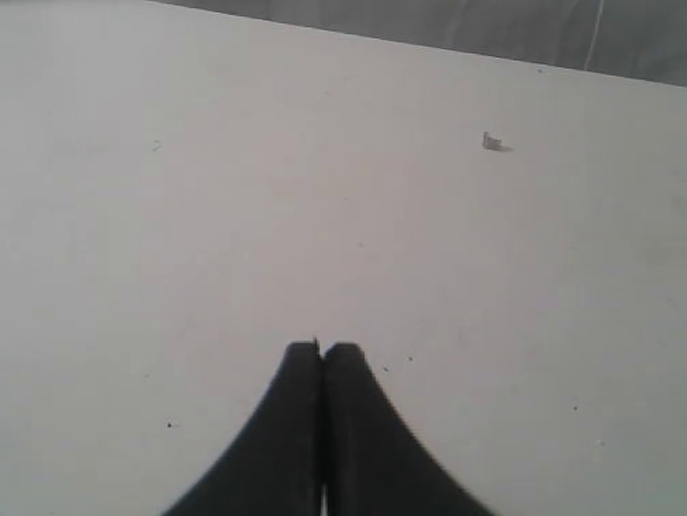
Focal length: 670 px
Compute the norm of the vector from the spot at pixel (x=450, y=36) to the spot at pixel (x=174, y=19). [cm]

My estimate is 30.0 cm.

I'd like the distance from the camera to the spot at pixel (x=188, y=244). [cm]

38.5 cm or so.

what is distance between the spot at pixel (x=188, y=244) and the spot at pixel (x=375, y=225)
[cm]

Just about 11.5 cm.

